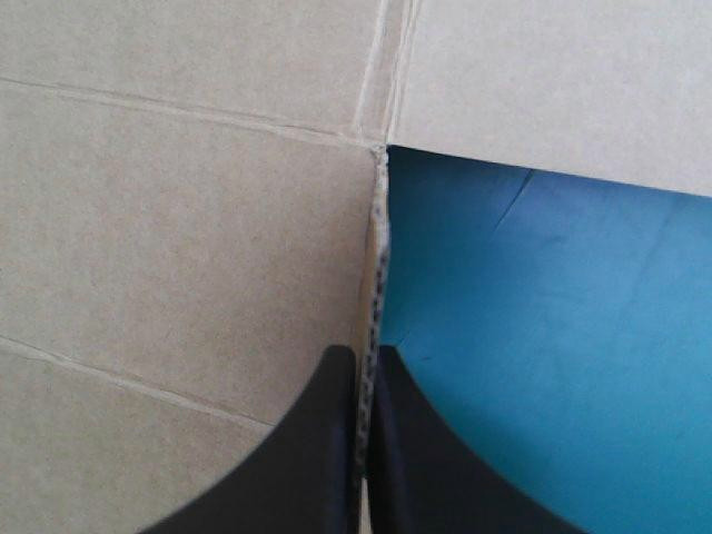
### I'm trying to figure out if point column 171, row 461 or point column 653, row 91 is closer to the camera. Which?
point column 653, row 91

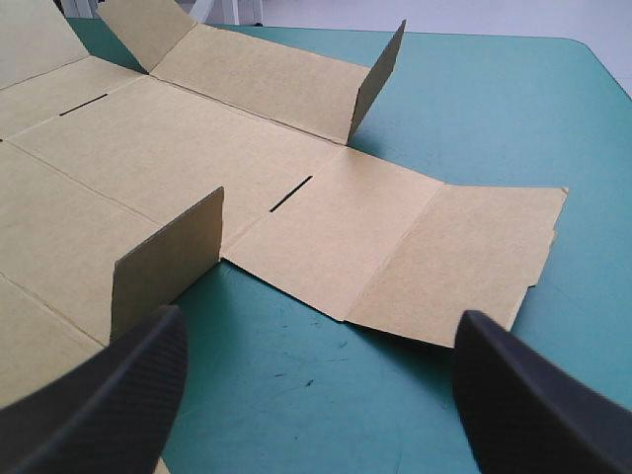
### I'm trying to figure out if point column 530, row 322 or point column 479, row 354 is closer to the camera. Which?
point column 479, row 354

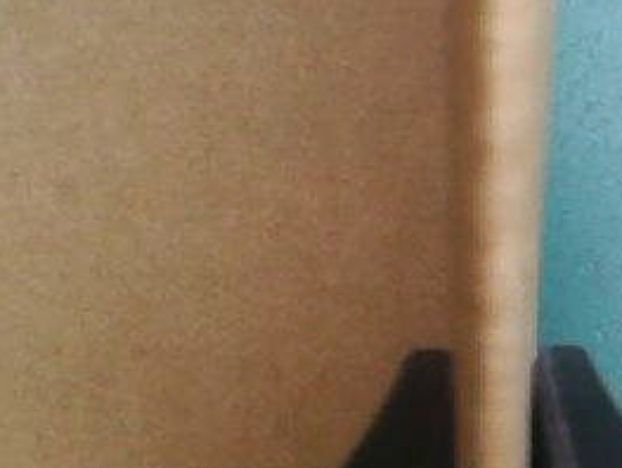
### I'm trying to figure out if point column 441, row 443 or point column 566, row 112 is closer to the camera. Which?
point column 441, row 443

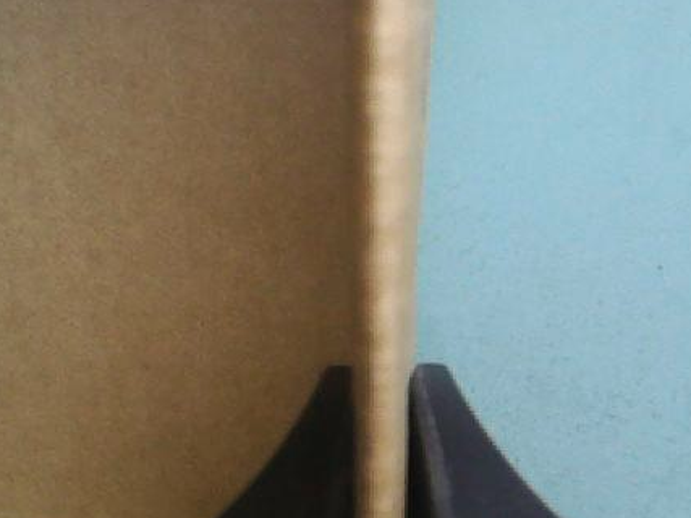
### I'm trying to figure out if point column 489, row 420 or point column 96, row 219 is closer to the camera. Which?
point column 96, row 219

